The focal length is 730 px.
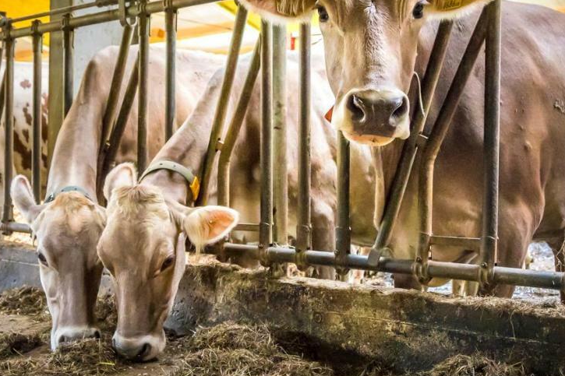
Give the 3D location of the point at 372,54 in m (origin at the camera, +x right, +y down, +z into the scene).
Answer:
(0.30, -0.45, 2.44)

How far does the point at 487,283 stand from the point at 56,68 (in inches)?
132

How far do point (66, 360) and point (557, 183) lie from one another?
2349 mm

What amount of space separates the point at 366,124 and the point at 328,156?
1.92 metres

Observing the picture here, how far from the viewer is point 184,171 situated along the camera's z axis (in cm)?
344

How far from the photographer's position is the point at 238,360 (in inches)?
105

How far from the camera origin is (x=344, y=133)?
2455mm

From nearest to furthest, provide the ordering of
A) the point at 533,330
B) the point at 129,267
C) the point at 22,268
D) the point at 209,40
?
the point at 533,330 < the point at 129,267 < the point at 22,268 < the point at 209,40

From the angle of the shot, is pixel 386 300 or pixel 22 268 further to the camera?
pixel 22 268

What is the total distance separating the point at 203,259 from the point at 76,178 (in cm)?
78

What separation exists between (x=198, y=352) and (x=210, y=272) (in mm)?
719

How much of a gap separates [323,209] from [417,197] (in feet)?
4.04

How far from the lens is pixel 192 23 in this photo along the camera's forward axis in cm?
1510

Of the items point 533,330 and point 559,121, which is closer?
point 533,330

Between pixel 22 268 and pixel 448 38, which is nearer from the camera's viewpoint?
pixel 448 38

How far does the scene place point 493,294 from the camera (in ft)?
9.92

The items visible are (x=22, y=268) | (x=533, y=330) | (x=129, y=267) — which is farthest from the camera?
(x=22, y=268)

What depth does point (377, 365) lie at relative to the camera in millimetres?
2761

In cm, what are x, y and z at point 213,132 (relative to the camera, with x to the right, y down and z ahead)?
(-33, -27, 353)

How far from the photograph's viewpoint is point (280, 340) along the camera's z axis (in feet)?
9.73

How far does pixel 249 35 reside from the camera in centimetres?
1538

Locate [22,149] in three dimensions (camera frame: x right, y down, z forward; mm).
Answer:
(-2236, -329, 6191)

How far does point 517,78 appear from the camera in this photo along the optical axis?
10.8ft
